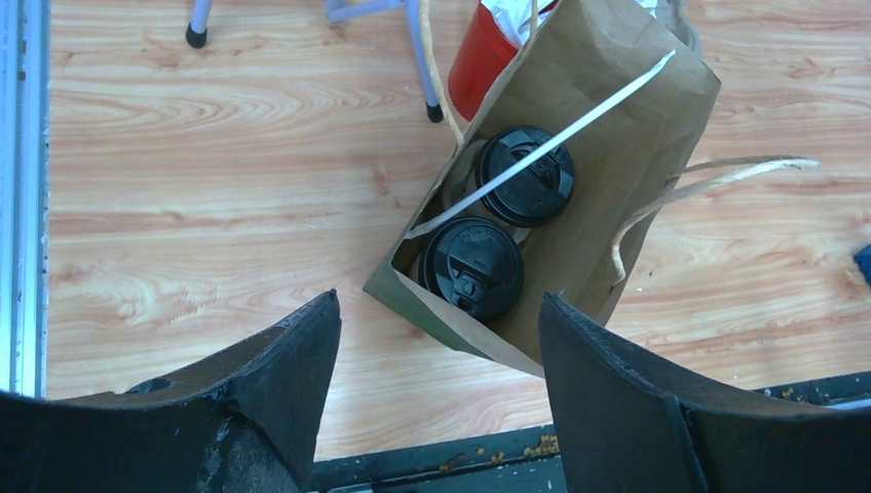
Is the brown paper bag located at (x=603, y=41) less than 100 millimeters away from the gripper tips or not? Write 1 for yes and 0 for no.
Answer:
0
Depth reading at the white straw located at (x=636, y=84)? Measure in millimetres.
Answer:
279 millimeters.
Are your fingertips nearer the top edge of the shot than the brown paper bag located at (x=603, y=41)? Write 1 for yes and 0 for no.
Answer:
0.
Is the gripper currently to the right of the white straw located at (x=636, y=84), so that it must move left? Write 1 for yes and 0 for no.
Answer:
0
